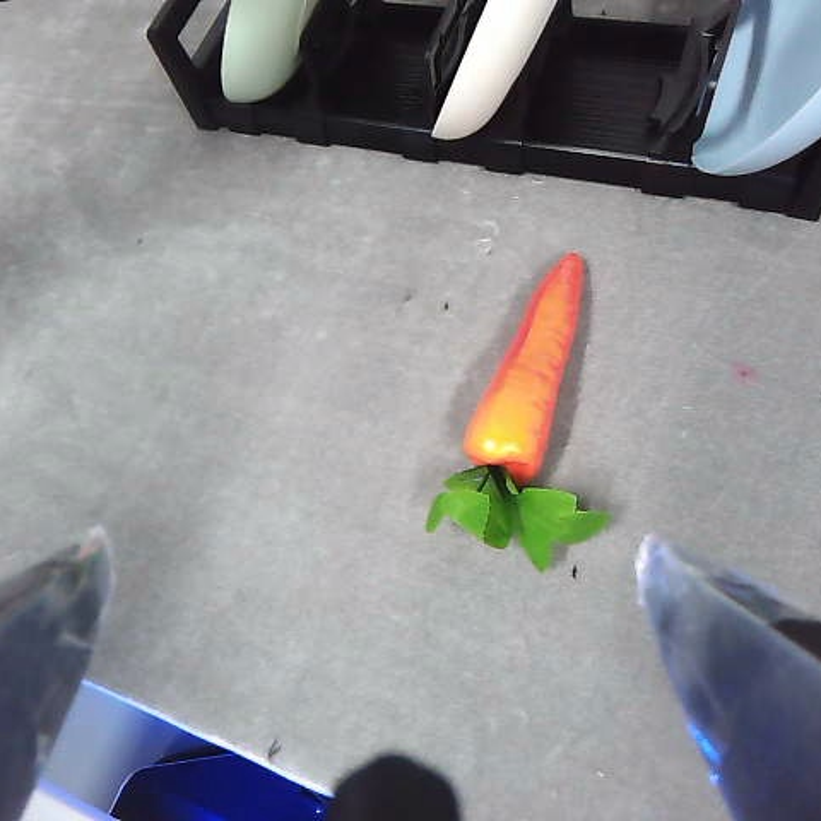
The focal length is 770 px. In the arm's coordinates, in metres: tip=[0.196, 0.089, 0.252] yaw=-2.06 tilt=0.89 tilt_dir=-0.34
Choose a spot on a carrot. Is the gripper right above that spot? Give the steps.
Carrot: pixel (525, 378)
Where the gripper would land: (472, 725)
Gap right in the picture ≈ 0.037 m
Gap up in the picture ≈ 0.152 m
Picture right, in the arm's axes = (cos(yaw), sin(yaw)) = (cos(-2.06), sin(-2.06)) = (-0.470, -0.883)
Picture up, in the arm's axes = (-sin(yaw), cos(yaw)) = (0.883, -0.470)
Move = gap right · picture right + gap up · picture up = 0.037 · (-0.470, -0.883) + 0.152 · (0.883, -0.470) = (0.117, -0.104) m
Target = tip + move = (0.196, 0.089) + (0.117, -0.104) = (0.313, -0.015) m
Length of the move = √(0.117² + (-0.104)²) = 0.157 m
Lined up (within 0.02 m)? 0.157 ≥ 0.02, so no
